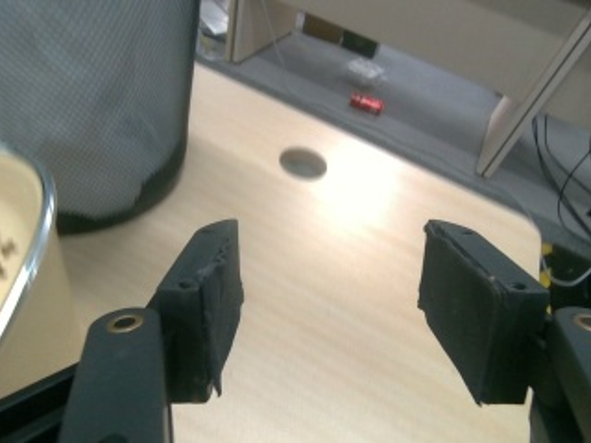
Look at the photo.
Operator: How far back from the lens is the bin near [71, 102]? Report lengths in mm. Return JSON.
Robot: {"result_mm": 222}
